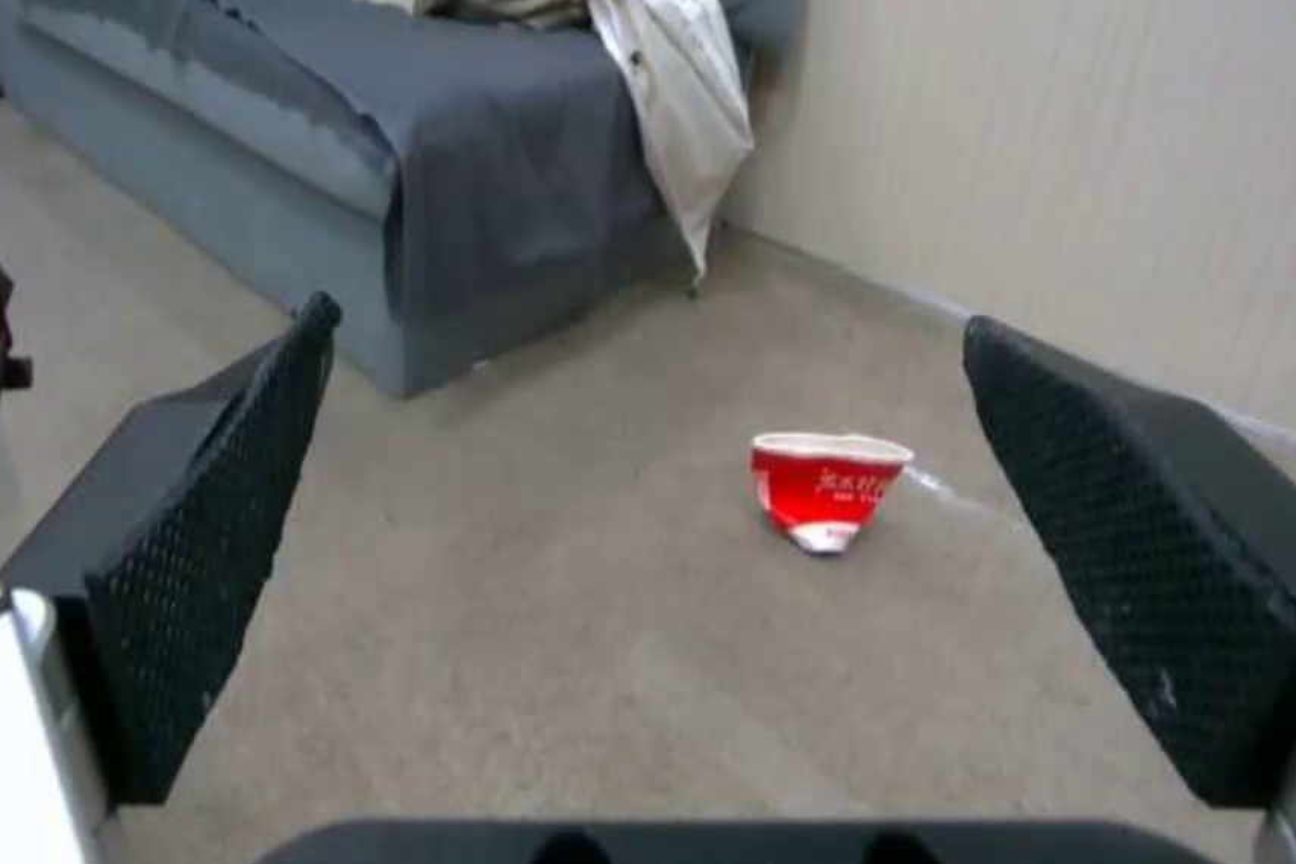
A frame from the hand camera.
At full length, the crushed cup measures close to 12.7 centimetres.
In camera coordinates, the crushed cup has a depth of 72.8 centimetres.
